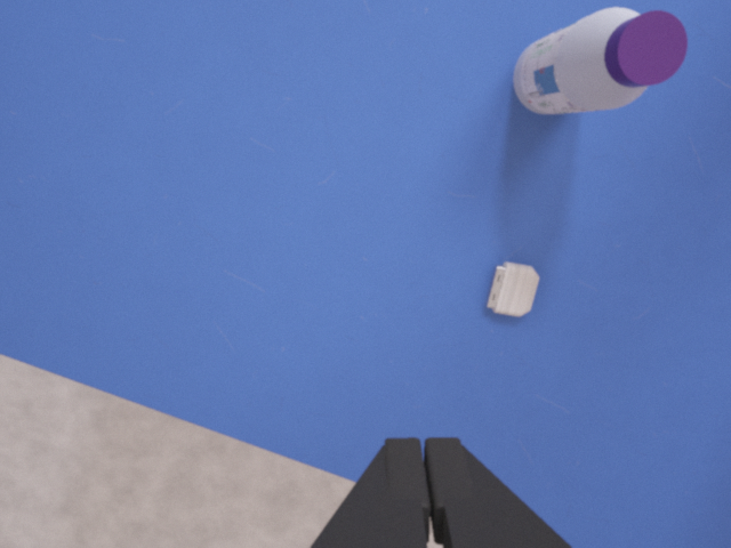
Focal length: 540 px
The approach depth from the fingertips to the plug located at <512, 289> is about 0.259 metres.
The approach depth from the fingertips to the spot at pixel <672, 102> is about 0.278 metres.
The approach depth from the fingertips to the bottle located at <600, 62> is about 0.167 metres.
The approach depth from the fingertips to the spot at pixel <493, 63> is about 0.275 metres.
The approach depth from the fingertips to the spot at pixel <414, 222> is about 0.269 metres.
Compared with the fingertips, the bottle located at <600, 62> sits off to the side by 0.094 metres right.
